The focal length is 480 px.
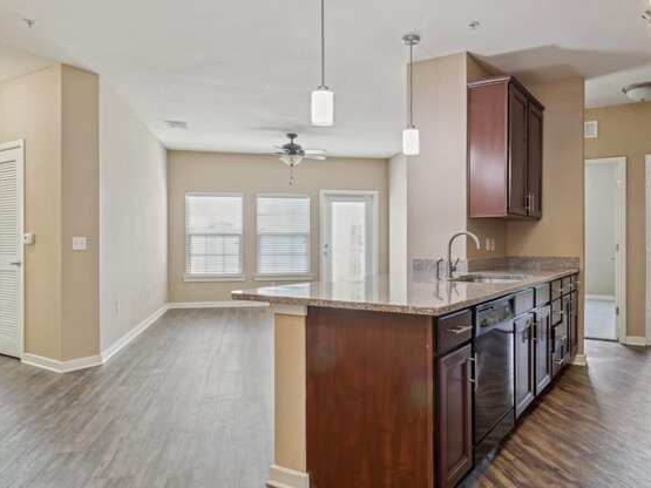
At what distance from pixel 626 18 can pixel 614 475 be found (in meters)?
3.01

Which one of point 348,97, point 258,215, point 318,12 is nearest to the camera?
point 318,12

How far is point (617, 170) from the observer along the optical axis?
537 centimetres

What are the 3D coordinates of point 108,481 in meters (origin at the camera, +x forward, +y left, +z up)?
(2.34, 1.03, -1.13)

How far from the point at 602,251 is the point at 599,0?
7.05 meters

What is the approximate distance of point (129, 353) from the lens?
16.2ft

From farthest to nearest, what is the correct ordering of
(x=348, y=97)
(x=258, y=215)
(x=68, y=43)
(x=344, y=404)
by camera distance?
(x=258, y=215) > (x=348, y=97) > (x=68, y=43) > (x=344, y=404)

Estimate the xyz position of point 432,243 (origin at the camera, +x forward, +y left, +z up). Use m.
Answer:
(3.98, -0.89, 0.01)

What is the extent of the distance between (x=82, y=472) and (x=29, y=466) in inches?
12.3

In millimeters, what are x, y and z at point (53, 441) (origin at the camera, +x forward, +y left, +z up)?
(2823, 1555, -1130)

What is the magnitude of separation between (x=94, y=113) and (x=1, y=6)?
139 cm

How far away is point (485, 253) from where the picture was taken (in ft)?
13.9

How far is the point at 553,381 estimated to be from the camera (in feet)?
12.1

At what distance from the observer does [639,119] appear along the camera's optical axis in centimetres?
529

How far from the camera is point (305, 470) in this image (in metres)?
2.17

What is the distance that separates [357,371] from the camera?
2.02 meters

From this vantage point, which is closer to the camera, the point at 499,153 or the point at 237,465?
the point at 237,465

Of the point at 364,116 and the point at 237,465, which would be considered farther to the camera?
the point at 364,116

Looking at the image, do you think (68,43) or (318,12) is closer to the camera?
(318,12)

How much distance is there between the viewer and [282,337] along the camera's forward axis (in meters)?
2.22

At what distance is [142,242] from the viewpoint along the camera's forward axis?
20.9 feet

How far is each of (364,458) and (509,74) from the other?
3765 mm

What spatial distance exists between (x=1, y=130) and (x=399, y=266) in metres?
6.14
